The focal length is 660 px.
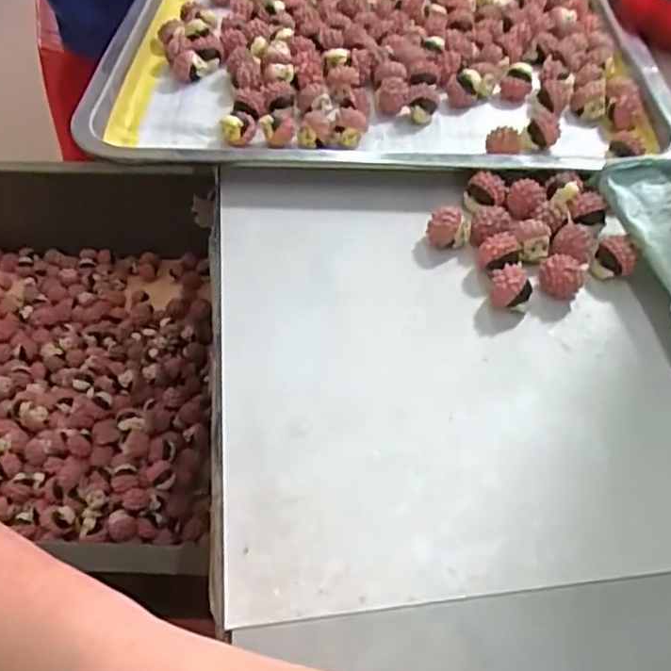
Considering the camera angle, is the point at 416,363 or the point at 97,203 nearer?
the point at 416,363

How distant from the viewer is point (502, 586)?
0.761ft

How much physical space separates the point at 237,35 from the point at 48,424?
1.173 ft

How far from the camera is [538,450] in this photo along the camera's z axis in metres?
0.263

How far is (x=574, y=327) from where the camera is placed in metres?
0.307

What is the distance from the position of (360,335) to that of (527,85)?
223 mm

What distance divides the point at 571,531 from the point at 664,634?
0.139 ft

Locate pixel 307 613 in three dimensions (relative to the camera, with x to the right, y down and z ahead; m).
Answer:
(-0.009, 0.094, 0.227)

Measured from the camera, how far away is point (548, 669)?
8.54 inches

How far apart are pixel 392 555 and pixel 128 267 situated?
0.610 metres

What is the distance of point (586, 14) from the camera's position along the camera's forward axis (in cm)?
46.5

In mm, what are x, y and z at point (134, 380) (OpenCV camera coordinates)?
(-177, 39, 586)

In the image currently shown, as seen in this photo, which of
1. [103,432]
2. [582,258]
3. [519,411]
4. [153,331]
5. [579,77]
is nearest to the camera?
[519,411]

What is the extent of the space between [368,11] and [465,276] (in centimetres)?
26.2

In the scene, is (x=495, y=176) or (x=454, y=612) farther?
(x=495, y=176)

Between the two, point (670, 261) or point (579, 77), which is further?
point (579, 77)

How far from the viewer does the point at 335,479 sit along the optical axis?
0.838ft

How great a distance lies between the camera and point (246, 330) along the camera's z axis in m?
0.305

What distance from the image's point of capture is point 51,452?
549 millimetres

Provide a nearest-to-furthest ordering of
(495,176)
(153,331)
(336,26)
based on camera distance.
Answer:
(495,176) < (336,26) < (153,331)

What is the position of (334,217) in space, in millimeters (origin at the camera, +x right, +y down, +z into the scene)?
(-1, -65, 360)

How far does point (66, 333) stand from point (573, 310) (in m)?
0.523

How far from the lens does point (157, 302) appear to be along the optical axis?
715 millimetres
